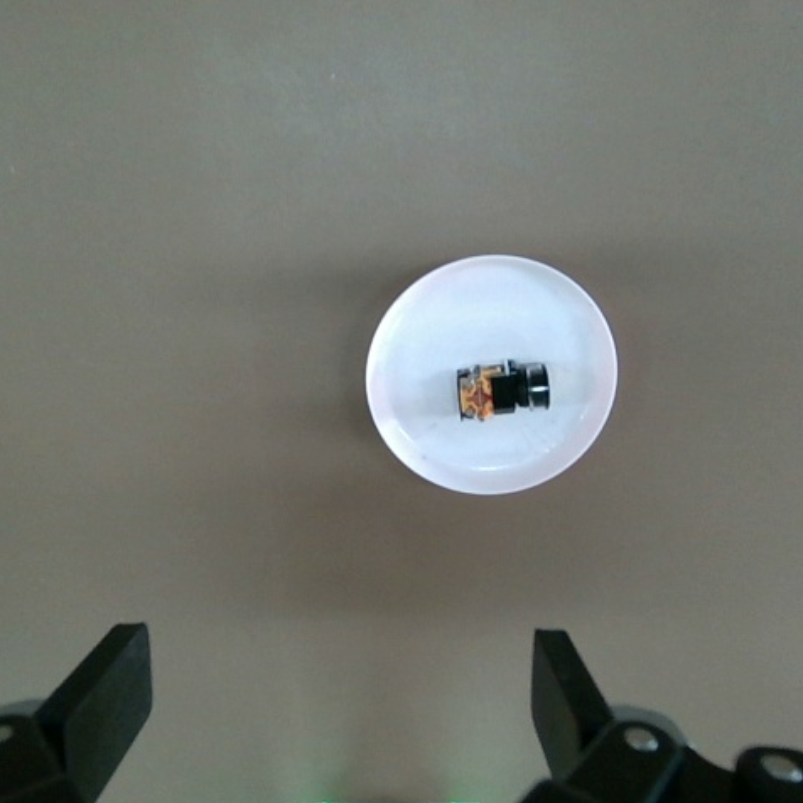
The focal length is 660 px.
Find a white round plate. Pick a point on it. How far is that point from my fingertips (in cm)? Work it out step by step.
Where the fingertips would meet: at (347, 645), depth: about 16.4 cm
White round plate: at (485, 311), depth: about 47.8 cm
Forward = object depth - fingertip depth = 47.8 - 16.4 = 31.4 cm
Right of the fingertips: about 8.0 cm
Down from the fingertips: about -13.0 cm
Straight-line distance = sqrt(forward^2 + right^2 + down^2) = sqrt(31.4^2 + 8.0^2 + (-13.0)^2) = 34.9 cm
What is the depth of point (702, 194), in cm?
45.1
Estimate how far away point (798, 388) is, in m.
0.49
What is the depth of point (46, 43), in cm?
44.1
